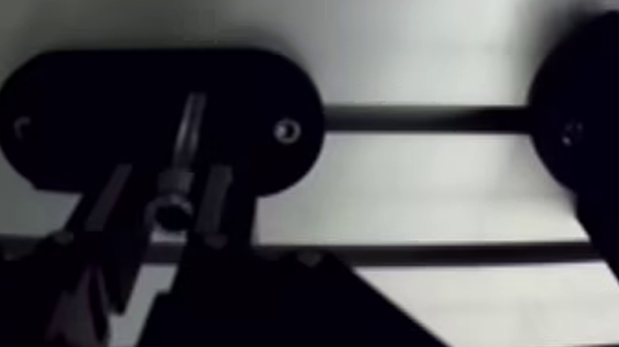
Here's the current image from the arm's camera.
Measured from the camera, the farther of the spot at pixel (506, 316) and the spot at pixel (520, 81) is the spot at pixel (506, 316).
